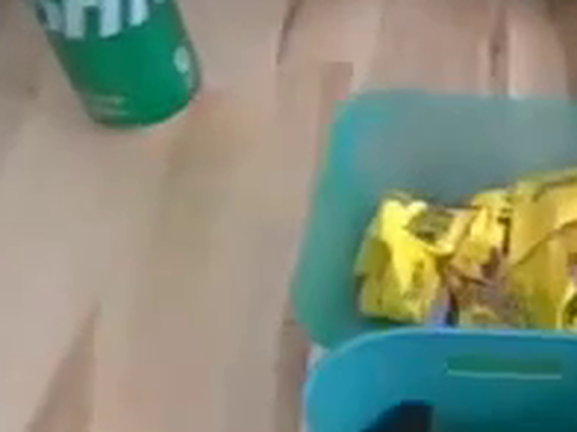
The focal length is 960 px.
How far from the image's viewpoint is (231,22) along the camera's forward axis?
0.581 m

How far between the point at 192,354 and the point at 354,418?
112mm

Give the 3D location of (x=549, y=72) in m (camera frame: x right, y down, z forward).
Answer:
(0.144, -0.080, 0.516)

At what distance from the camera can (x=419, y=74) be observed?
0.533 m

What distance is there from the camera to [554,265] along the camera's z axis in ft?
1.181

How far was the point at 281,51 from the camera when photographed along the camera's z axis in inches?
22.09

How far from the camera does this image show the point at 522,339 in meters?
0.339

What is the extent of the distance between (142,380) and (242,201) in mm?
105

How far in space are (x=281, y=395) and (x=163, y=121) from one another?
0.592 feet

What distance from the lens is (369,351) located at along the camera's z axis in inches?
13.72

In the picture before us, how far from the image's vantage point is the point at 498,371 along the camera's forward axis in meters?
0.355

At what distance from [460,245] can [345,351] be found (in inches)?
4.30

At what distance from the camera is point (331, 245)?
0.420 metres

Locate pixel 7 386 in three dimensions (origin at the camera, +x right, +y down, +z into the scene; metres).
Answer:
(-0.123, 0.078, 0.462)

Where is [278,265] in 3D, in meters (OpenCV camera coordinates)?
(-0.003, 0.024, 0.473)

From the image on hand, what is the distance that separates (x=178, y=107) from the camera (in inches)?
21.16
